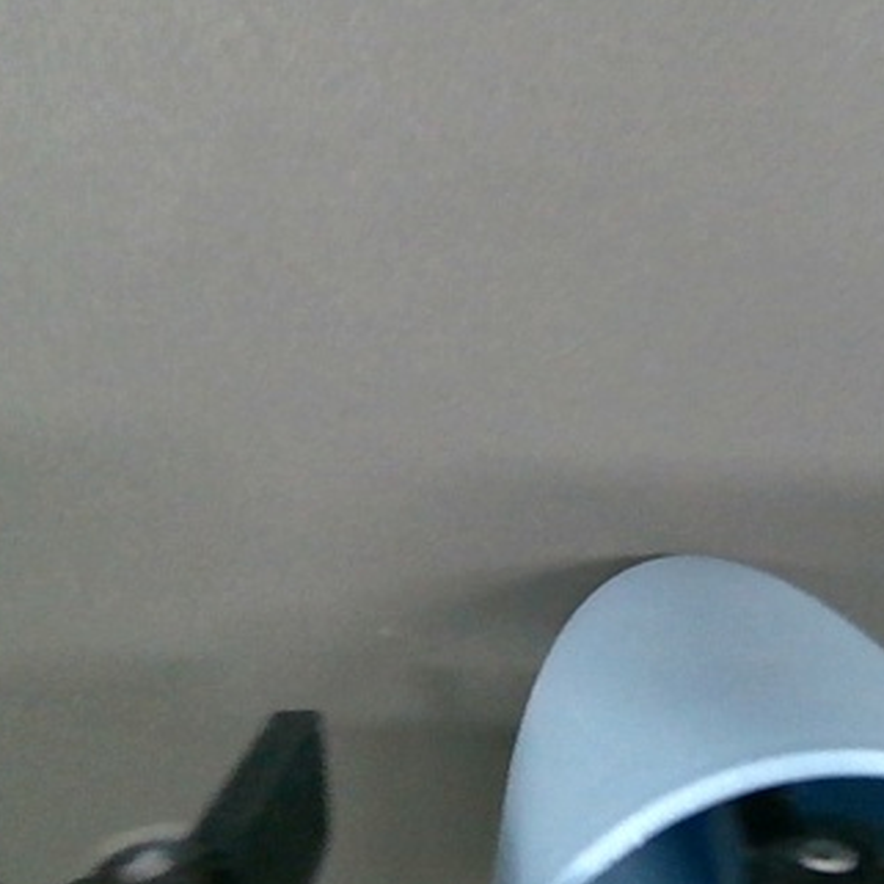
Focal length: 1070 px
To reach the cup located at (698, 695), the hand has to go right.
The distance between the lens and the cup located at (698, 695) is 14 cm.
